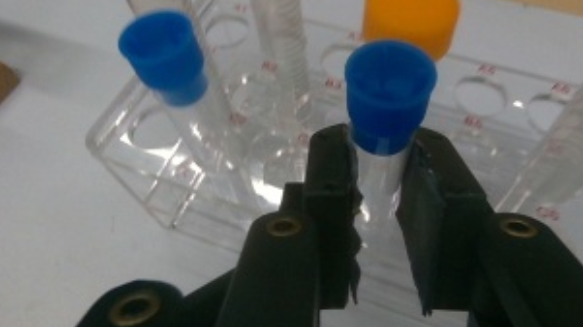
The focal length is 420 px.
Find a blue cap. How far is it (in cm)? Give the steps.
Position in the image: (159, 47)
Edge pixels: (145, 16), (189, 103)
Apparent span = √((189 − 145)² + (103 − 16)²) = 97 px
Real span ≈ 2.2 cm
Depth = focal length × real span ÷ apparent span = 420 × 2.2 ÷ 97 = 9.5 cm
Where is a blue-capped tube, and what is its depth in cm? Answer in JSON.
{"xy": [390, 68], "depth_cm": 7.0}
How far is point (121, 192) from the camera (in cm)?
20.2
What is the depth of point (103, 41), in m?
0.26
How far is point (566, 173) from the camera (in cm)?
11.1
